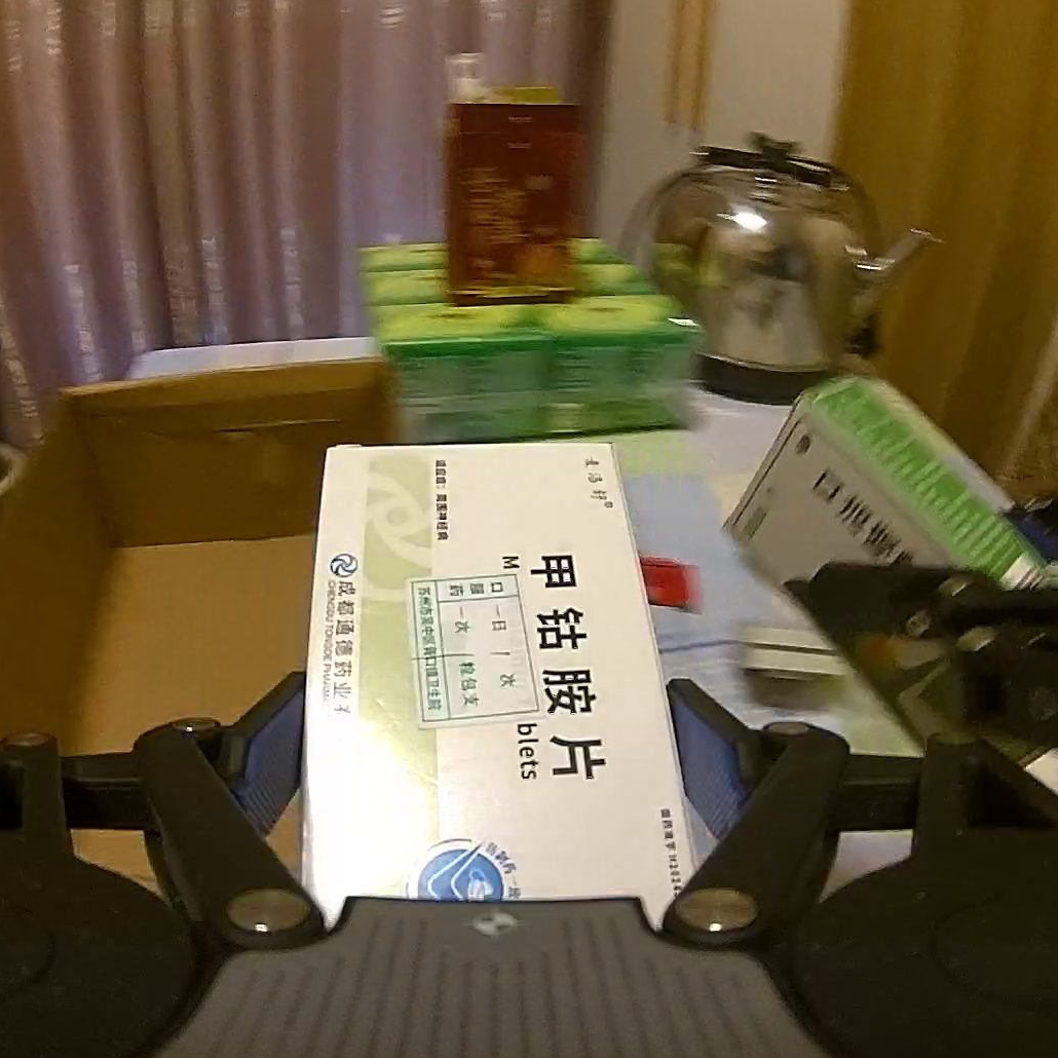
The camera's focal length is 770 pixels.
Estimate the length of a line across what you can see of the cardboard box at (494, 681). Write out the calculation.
True size ~ 6.5 cm
Edge pixels: (308, 681), (660, 681)
Size in the image = 660 - 308 = 352 px
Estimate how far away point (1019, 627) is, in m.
0.120
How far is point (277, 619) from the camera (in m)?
0.453
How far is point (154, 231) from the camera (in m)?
1.366
